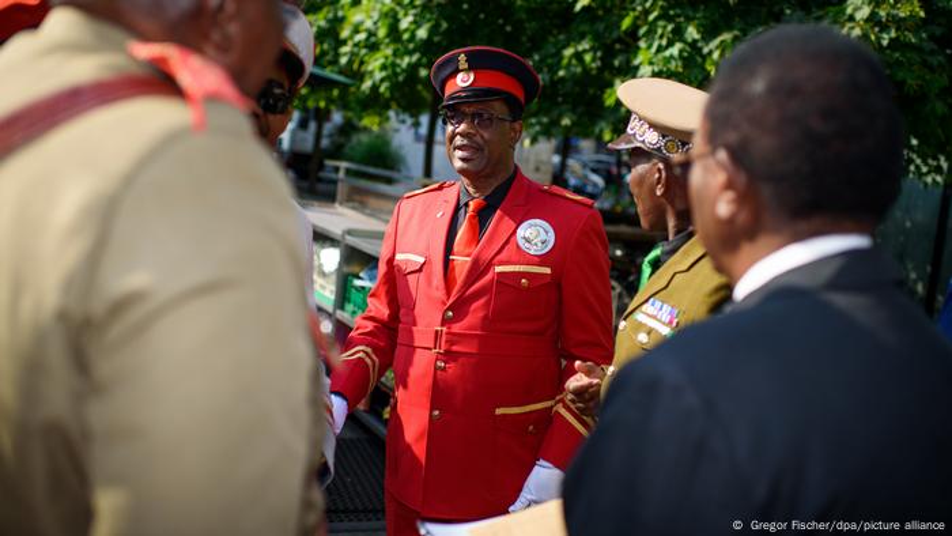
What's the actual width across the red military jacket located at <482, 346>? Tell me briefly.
About 0.50 metres across.
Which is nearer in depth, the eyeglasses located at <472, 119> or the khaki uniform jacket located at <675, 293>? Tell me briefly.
The khaki uniform jacket, it seems.
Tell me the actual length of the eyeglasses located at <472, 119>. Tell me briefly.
I'd guess 0.17 metres.
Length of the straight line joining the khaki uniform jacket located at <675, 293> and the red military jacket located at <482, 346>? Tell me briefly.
It comes to 0.53 metres.
